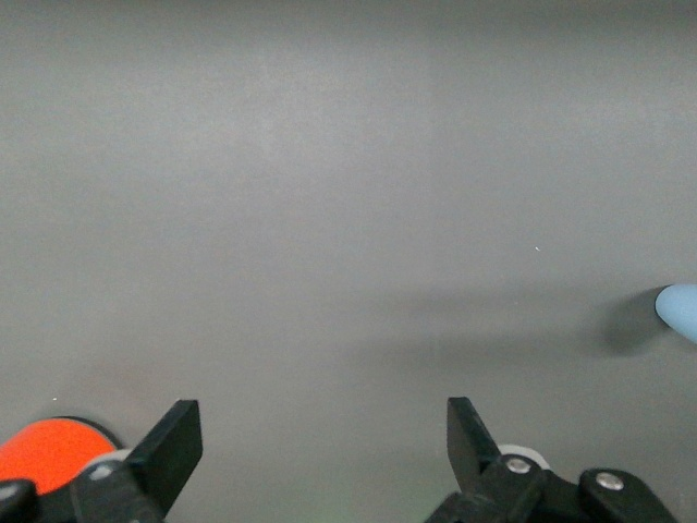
Question: Estimate the distance between the camera and point (648, 76).
Answer: Point (648, 76) sits about 51.3 cm away.

Question: what depth is point (280, 441) at
Answer: 61.4 cm, roughly.

Question: What's the camera depth reading for point (149, 144)?
Answer: Point (149, 144) sits about 54.6 cm away.

Question: Camera-to-point (604, 279) range?
Answer: It's 55.8 cm away.

Question: Tell me the distance between the camera and point (244, 112).
Answer: It's 53.6 cm away.

